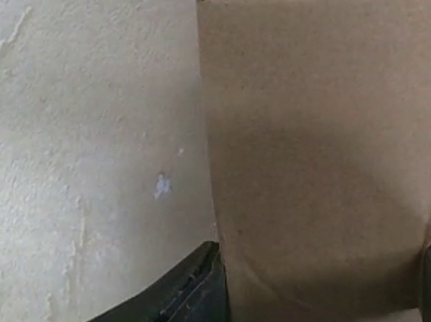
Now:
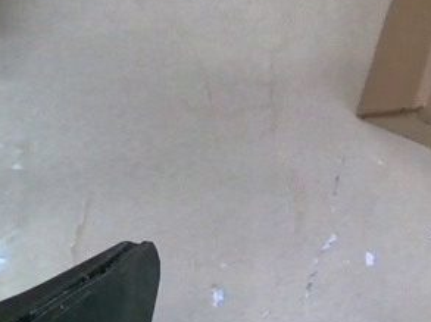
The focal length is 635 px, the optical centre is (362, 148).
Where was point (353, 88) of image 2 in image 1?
out of view
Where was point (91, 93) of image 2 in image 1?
out of view
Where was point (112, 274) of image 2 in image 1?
on the gripper
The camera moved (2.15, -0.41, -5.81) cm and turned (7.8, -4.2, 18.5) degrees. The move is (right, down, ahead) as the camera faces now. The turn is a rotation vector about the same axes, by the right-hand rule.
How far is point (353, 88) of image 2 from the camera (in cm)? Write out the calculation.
Same point in image 1: out of view, so can't triangulate
Depth by eye ≈ 28.9 cm
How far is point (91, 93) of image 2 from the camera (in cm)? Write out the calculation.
Same point in image 1: out of view, so can't triangulate
Depth by eye ≈ 23.9 cm
